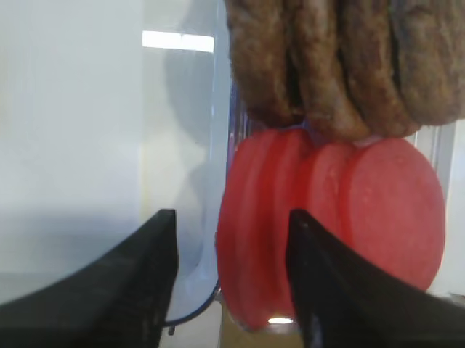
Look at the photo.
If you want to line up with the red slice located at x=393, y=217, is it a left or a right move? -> Right
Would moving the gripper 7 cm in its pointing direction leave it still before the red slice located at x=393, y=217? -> No
